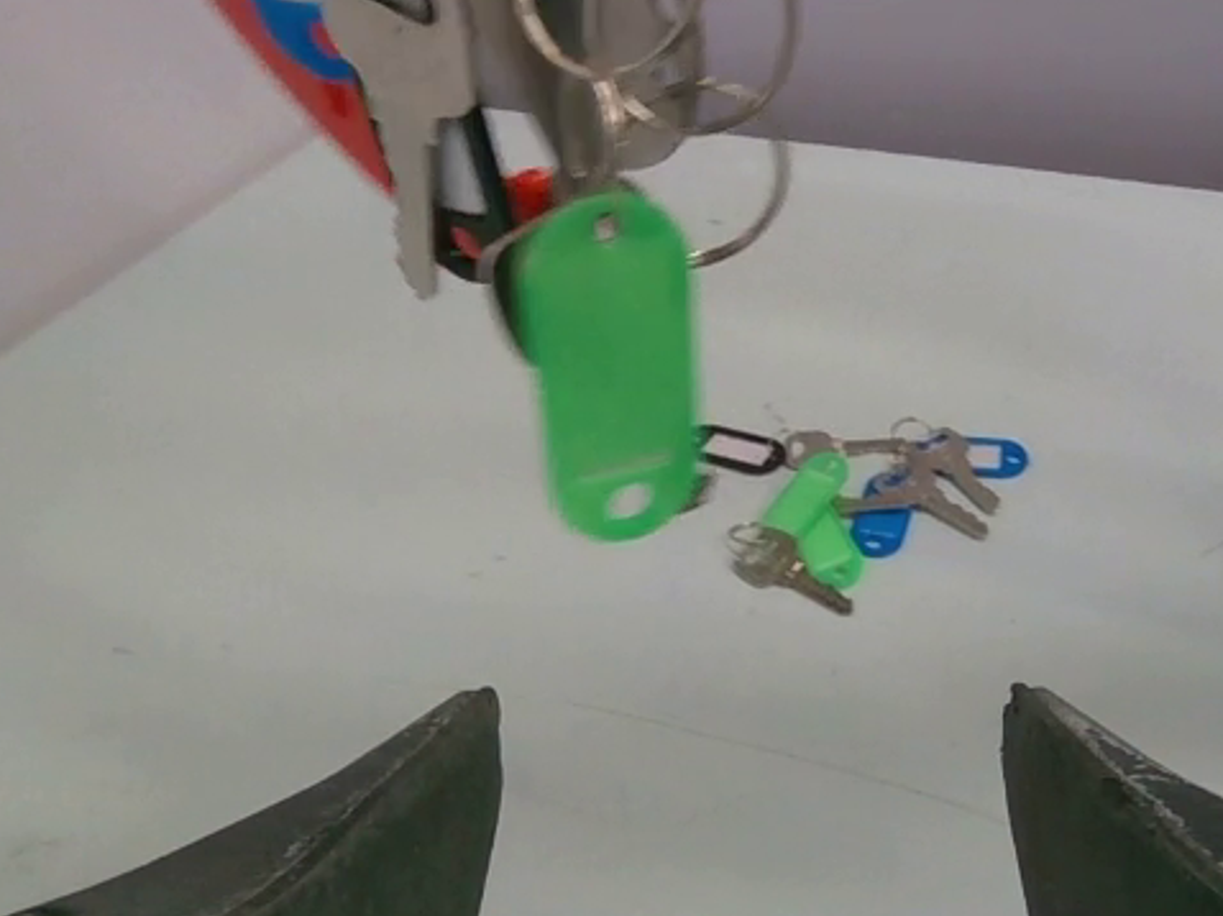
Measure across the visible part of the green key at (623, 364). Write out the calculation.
Actual size ≈ 2.0 cm
Edge pixels: (537, 370), (695, 360)
Size in pixels = sqrt((695 - 537)^2 + (370 - 360)^2) = 158 px
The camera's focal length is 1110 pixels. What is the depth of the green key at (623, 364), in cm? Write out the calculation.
Distance = focal length * actual size / size in pixels = 1110 * 2.0 / 158 = 14.1 cm
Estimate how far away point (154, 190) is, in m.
0.66
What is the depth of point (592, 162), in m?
0.13
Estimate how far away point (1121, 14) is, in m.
0.62
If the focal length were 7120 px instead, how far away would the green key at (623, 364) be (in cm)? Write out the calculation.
Distance = focal length * actual size / size in pixels = 7120 * 2.0 / 158 = 90.1 cm
